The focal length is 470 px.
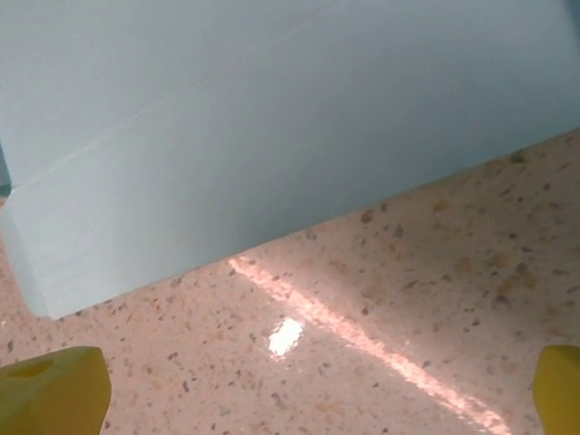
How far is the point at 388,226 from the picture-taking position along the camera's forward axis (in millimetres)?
131

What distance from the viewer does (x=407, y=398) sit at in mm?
134

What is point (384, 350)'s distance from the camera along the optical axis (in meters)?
0.135

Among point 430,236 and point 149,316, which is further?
point 149,316

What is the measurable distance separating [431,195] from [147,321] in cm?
11.2

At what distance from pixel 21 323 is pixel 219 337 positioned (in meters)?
0.104

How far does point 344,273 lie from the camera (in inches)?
5.46

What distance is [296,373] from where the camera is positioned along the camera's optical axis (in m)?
0.150

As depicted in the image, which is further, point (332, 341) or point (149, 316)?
point (149, 316)

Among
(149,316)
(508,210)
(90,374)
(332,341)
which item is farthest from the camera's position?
(149,316)

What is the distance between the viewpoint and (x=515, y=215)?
116 mm

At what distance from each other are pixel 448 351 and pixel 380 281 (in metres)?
0.026

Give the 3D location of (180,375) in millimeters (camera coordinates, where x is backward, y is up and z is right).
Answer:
(-171, -56, -39)

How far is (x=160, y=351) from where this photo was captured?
17.4 cm

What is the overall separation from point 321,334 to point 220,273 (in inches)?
1.56

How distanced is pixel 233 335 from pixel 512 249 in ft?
0.299

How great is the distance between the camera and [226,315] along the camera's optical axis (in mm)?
160

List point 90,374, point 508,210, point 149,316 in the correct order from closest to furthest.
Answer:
point 90,374 → point 508,210 → point 149,316

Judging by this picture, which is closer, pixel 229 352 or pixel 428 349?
pixel 428 349

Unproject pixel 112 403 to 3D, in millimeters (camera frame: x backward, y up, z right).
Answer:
(-188, -72, -68)

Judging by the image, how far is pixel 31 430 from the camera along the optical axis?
0.075 meters

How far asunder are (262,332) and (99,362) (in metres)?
0.066

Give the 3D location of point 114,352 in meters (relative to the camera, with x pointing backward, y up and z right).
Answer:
(-0.185, -0.051, -0.067)
